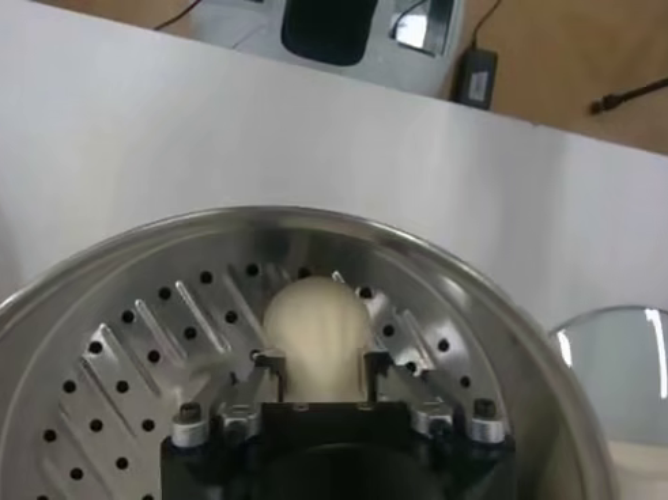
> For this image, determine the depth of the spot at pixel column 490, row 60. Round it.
118 cm
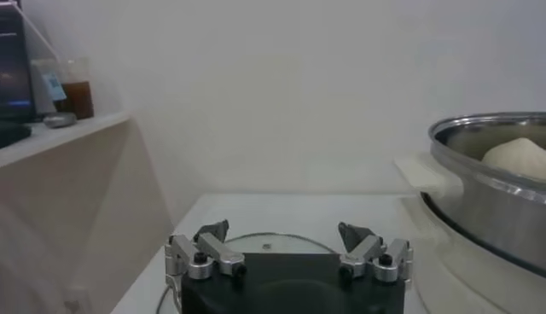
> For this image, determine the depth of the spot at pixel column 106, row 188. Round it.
75 cm
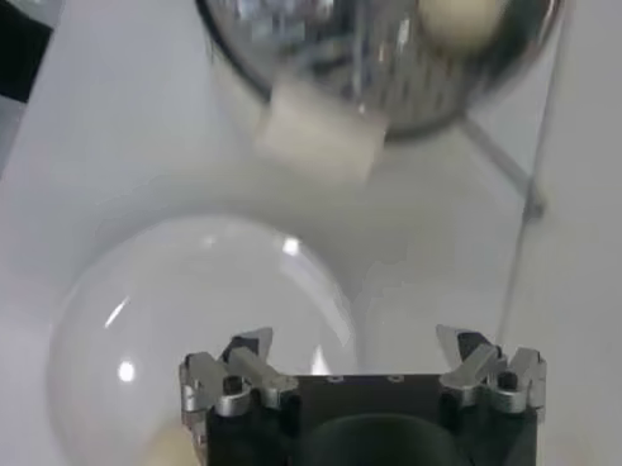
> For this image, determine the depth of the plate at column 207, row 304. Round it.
46 cm
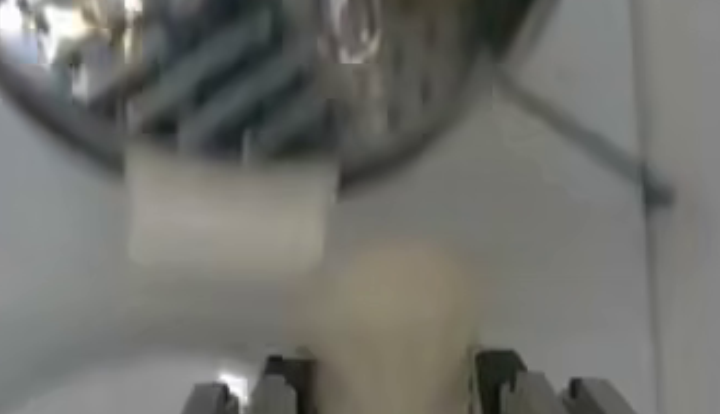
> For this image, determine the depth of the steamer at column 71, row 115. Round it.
33 cm
